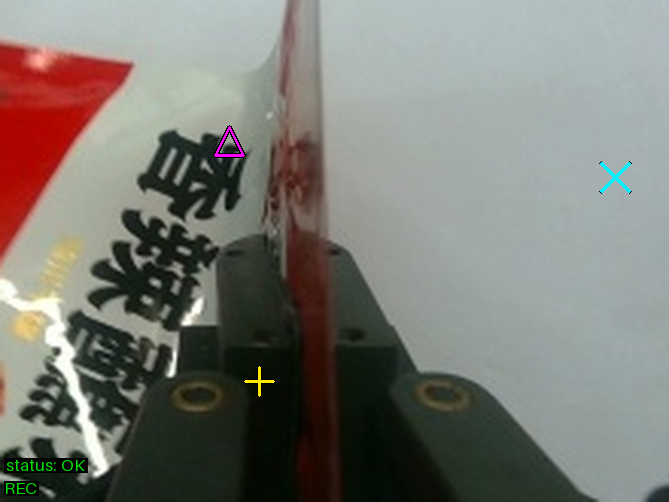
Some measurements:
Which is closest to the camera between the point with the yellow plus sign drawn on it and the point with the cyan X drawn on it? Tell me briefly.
The point with the yellow plus sign drawn on it is closest.
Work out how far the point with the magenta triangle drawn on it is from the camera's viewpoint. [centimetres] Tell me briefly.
About 19.8 cm.
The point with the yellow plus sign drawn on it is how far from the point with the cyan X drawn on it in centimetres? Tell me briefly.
My estimate is 15.5 cm.
